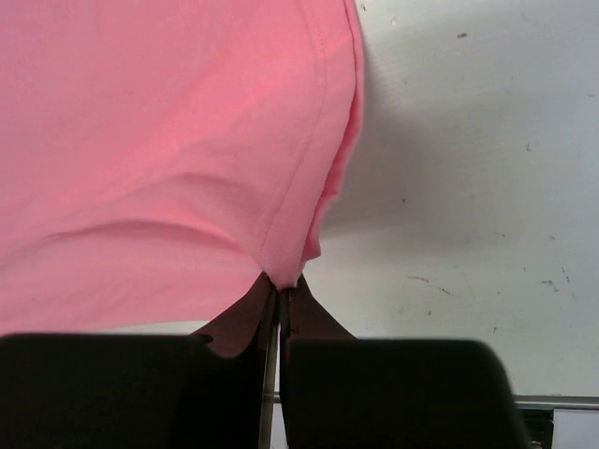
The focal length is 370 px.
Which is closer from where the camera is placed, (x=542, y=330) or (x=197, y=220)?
(x=197, y=220)

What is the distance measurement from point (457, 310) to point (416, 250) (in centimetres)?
6.5

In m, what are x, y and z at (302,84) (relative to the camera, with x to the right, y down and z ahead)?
(0.002, -0.081, 0.204)

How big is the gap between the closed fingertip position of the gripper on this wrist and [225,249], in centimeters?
11.5

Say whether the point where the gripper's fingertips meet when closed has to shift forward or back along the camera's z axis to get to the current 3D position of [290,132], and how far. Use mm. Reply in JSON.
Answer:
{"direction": "forward", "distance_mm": 62}

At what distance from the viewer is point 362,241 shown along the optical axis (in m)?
0.264

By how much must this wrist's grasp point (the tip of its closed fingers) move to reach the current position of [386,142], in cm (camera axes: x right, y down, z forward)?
(5.8, -6.9, 7.1)

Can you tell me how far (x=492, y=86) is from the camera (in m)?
0.193

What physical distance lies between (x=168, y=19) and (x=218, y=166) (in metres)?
0.086

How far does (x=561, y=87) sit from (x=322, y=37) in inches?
4.97

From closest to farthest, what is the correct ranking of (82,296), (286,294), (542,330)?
1. (286,294)
2. (542,330)
3. (82,296)

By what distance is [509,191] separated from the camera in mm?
222

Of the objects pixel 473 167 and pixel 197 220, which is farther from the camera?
pixel 197 220

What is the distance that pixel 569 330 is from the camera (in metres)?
0.270

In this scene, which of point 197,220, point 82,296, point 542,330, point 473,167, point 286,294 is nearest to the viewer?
point 286,294

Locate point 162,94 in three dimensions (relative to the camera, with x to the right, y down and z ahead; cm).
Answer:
(-8.6, -8.5, 22.8)

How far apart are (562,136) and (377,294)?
0.159 m

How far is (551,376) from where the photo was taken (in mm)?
299

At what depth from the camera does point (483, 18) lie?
6.99 inches

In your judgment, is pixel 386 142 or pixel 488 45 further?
pixel 386 142

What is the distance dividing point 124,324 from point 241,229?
0.192 metres

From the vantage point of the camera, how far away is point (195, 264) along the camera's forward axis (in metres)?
0.278

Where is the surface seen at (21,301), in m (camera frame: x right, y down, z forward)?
(-0.265, 0.068, 0.344)

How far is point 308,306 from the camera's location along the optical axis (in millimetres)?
97

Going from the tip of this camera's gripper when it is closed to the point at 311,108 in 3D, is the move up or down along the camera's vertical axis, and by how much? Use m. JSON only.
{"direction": "up", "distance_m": 0.085}

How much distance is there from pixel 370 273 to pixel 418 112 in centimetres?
12.3

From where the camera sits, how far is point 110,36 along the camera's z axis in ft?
0.710
